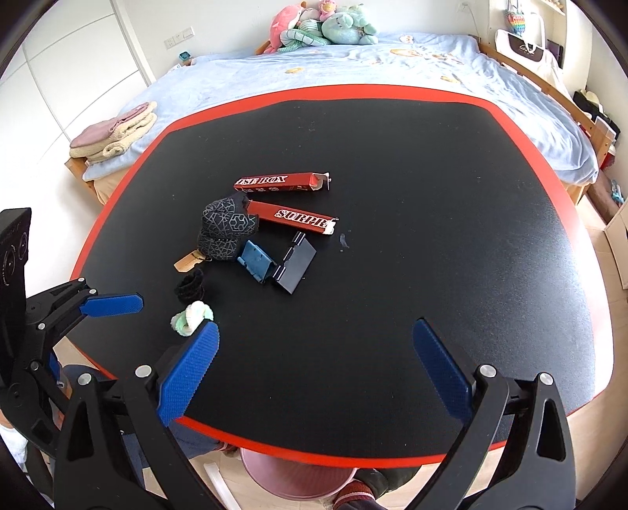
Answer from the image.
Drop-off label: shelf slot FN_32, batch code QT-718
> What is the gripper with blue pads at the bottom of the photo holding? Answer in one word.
Nothing
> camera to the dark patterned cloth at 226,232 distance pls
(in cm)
Looks like 16.9 centimetres.
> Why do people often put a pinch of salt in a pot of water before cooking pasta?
To season the pasta
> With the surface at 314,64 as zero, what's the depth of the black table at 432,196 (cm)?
Roughly -48.0 centimetres.
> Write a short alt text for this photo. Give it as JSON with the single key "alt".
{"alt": "Small items on a dark surface with a bed and soft toys behind, seen between robot grippers"}
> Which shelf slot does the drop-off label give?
Shelf slot FN_32
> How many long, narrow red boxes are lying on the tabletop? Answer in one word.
Two
